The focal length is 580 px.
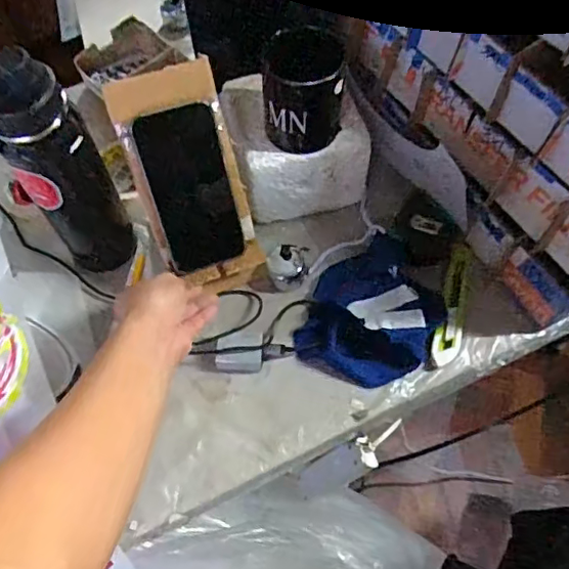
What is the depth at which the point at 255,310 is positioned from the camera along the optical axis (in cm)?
65.4

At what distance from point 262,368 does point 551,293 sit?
0.311 m

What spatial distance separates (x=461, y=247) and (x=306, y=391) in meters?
0.242

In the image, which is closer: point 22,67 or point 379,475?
point 22,67

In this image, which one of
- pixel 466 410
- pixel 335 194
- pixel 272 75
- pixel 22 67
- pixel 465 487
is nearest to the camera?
pixel 22 67

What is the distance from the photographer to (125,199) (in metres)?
0.711

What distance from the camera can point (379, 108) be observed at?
2.327 feet

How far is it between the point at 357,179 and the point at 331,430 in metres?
0.288

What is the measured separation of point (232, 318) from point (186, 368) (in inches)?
3.39

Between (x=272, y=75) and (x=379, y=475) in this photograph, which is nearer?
(x=272, y=75)

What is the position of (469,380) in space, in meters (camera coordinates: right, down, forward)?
(0.199, 0.103, 0.625)

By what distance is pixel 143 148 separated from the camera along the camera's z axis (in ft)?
1.778

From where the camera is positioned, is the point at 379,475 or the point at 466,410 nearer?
the point at 379,475

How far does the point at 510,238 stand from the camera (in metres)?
0.617

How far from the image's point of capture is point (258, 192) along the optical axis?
66.0 centimetres

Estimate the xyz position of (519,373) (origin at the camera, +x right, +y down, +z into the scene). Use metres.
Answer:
(0.585, 0.220, 1.442)

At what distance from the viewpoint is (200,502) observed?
0.559 meters

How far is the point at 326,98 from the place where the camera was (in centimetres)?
58.7

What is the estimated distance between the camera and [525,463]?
54.78 inches

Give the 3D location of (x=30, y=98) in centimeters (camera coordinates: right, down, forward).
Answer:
(-21.0, -15.4, 47.9)

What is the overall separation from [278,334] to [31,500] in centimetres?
36.3

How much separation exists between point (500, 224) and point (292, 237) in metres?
0.234

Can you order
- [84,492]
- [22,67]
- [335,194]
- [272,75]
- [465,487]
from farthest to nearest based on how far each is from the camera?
[465,487] → [335,194] → [272,75] → [22,67] → [84,492]
